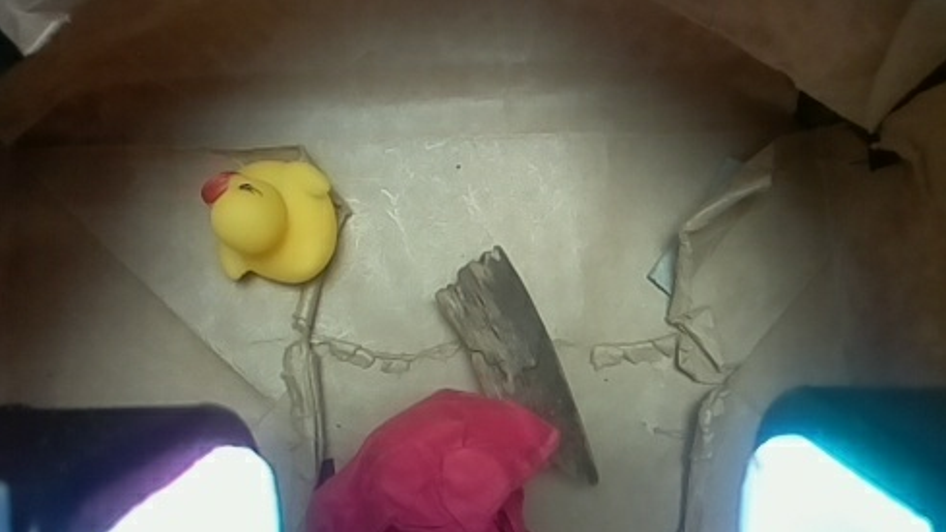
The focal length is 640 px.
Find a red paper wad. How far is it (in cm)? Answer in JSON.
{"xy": [432, 502], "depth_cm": 13.0}
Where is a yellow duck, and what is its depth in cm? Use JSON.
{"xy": [275, 221], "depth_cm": 16.2}
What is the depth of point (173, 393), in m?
0.173
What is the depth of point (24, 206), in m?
0.177
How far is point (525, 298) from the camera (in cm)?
17.7
